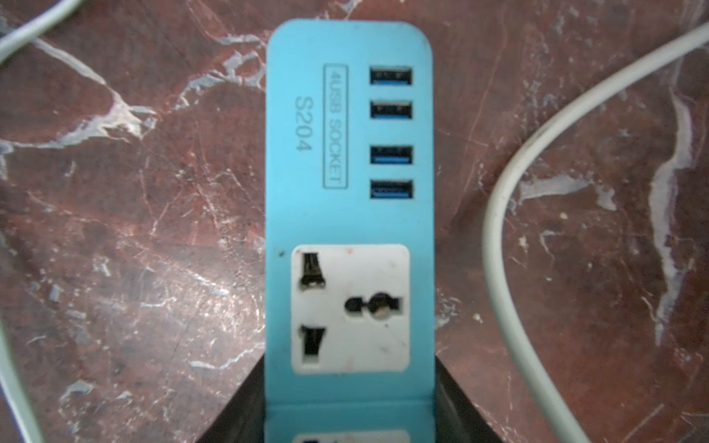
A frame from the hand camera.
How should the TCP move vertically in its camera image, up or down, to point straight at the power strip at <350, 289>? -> Up.
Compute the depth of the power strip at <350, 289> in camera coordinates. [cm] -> 7 centimeters.
